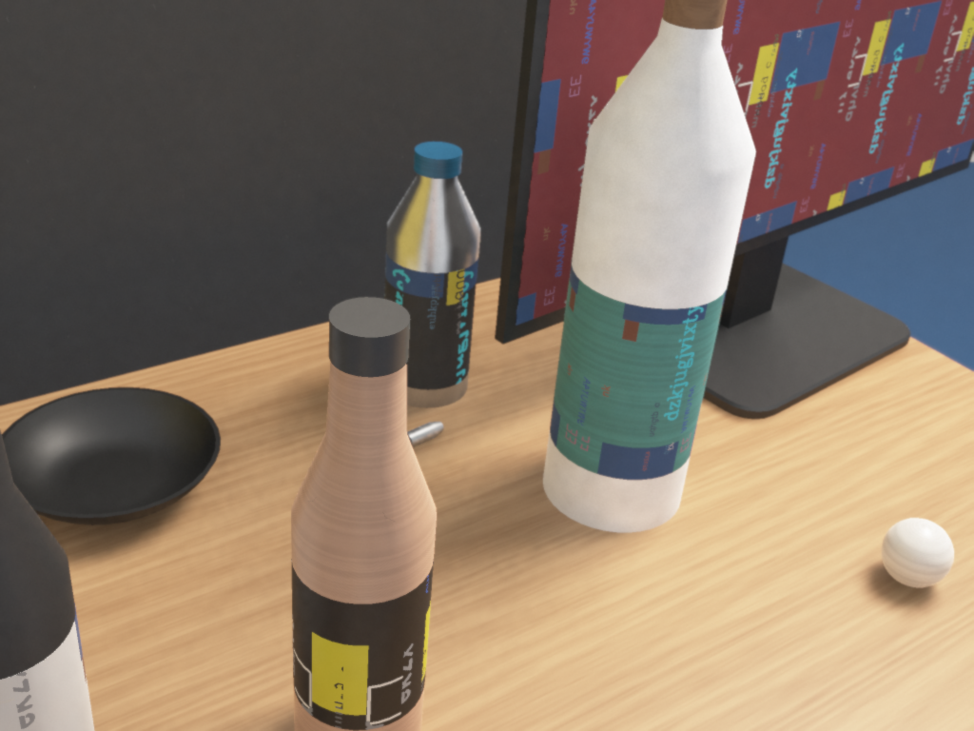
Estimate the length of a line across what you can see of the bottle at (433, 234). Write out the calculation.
True span ≈ 18.2 cm
Edge pixels: (422, 407), (439, 141)
Apparent span = √((439 − 422)² + (407 − 141)²) = 267 px
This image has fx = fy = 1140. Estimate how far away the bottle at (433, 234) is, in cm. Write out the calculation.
Distance = focal length × true span / apparent span = 1140 × 18.2 / 267 = 77.7 cm
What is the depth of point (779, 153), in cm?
80.7
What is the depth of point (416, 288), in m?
0.735
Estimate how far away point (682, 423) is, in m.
0.656
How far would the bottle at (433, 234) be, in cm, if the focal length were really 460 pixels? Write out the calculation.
Distance = focal length × true span / apparent span = 460 × 18.2 / 267 = 31.4 cm
